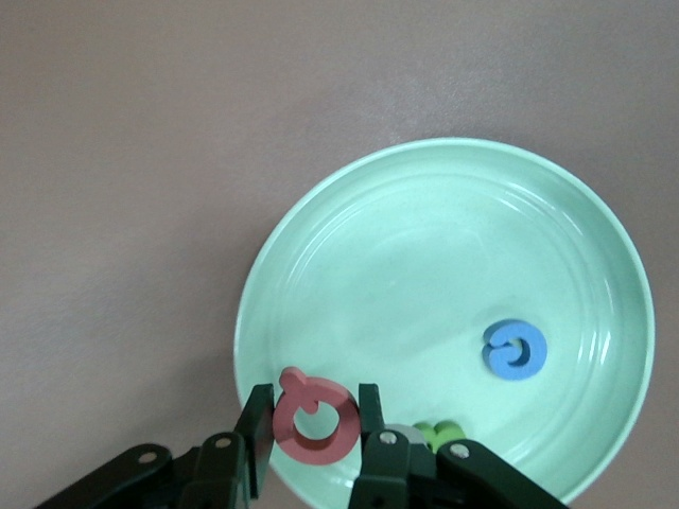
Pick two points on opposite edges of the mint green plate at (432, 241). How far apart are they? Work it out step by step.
Actual span: about 19.0 cm
Opposite edges: (268, 240), (651, 358)
Span in pixels = sqrt((651 - 268)^2 + (358 - 240)^2) = 401 px
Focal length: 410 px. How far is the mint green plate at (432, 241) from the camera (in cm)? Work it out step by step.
Distance = focal length * actual span / span in pixels = 410 * 19.0 / 401 = 19.4 cm
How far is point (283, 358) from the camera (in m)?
0.204
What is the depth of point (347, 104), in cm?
20.3
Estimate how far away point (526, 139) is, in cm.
20.7
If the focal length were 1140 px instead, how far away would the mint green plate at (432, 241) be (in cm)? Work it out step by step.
Distance = focal length * actual span / span in pixels = 1140 * 19.0 / 401 = 54.0 cm
